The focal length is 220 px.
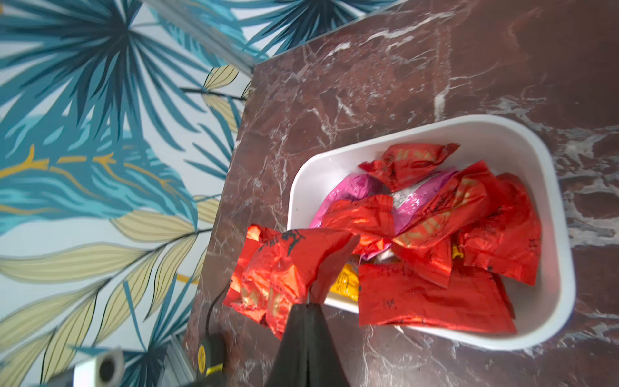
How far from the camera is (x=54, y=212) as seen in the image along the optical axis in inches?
15.96

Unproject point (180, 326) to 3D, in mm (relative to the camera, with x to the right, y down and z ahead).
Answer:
(-343, 353, 603)

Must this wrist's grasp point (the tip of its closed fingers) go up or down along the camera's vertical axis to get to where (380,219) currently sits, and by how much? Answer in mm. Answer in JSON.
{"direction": "up", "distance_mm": 24}

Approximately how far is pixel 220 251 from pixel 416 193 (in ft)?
1.491

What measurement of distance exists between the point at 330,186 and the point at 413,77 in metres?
0.175

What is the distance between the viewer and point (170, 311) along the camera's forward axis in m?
0.580

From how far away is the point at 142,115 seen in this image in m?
0.483

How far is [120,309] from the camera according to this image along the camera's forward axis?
49.8cm

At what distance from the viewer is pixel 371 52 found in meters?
0.344

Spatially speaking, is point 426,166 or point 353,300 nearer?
point 426,166

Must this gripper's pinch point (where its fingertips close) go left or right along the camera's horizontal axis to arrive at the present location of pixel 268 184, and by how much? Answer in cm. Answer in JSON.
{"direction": "left", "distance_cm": 7.4}

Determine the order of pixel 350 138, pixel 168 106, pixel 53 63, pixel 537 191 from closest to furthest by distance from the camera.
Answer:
pixel 537 191, pixel 350 138, pixel 53 63, pixel 168 106

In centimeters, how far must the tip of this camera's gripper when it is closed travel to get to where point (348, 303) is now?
14.3

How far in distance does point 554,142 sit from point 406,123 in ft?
0.439

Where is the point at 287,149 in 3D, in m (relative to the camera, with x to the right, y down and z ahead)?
(-0.032, -0.076, 0.430)

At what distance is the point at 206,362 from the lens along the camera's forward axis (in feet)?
1.321

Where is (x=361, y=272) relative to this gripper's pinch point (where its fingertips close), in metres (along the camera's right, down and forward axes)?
(0.058, 0.028, 0.126)

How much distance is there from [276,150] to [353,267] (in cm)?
29.1

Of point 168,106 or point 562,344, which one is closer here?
point 562,344

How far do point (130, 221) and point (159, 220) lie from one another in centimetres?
5.6

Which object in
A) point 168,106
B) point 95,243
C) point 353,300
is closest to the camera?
point 353,300

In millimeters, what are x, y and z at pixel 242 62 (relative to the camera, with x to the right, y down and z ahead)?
(-173, -335, 611)

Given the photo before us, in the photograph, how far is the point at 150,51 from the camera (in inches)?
18.90

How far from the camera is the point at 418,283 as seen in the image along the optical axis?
18.4 centimetres

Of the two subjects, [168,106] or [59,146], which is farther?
[168,106]

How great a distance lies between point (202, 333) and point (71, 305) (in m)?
0.259

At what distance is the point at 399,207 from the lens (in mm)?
223
